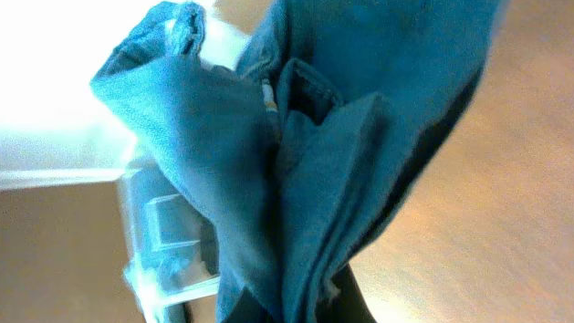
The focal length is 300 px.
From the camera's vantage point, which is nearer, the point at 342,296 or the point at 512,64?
the point at 342,296

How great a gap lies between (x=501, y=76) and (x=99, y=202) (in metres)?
1.226

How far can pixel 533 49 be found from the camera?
205 millimetres

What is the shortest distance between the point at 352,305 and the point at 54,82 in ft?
2.614

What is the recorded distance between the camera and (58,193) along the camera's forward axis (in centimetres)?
101.4

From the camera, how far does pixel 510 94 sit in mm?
215

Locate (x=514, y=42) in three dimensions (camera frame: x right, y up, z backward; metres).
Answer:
(0.164, 0.086, -0.213)

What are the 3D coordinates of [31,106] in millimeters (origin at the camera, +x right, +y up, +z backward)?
(-592, 128, -676)

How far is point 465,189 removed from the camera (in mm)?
240

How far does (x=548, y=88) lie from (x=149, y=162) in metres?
0.571

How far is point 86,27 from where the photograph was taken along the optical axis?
540 millimetres

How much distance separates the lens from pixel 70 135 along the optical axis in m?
0.822

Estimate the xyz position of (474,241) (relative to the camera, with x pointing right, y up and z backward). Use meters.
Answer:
(0.150, -0.064, -0.236)

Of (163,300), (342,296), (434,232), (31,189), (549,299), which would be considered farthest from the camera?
(31,189)

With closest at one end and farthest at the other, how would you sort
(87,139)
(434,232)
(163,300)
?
(434,232) → (163,300) → (87,139)

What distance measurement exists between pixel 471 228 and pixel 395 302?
0.107 m

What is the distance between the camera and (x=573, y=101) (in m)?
0.191

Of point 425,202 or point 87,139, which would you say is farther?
point 87,139

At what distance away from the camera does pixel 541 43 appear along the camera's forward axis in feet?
0.662

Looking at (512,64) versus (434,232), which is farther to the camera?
(434,232)

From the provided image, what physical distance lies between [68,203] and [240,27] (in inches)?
37.17

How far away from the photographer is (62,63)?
59.4 centimetres

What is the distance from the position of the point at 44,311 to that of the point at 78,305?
0.081 metres
